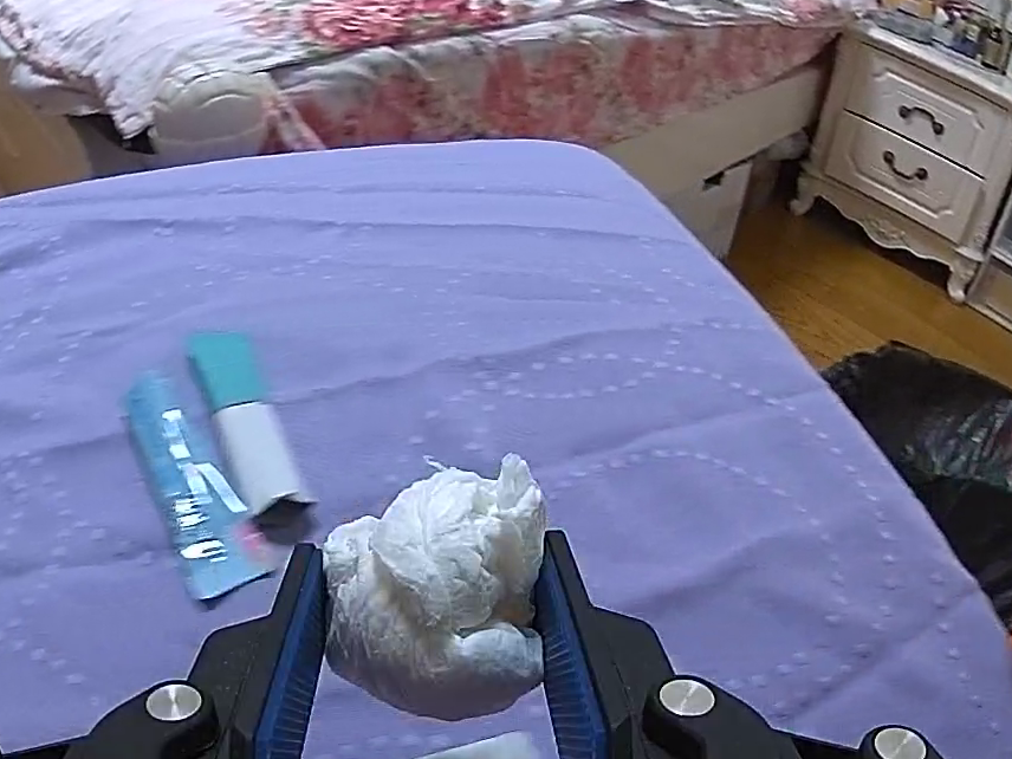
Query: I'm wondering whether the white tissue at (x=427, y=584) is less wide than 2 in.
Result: yes
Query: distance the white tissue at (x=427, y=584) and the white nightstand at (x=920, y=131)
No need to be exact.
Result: approximately 1.85 m
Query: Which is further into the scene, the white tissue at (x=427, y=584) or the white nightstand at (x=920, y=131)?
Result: the white nightstand
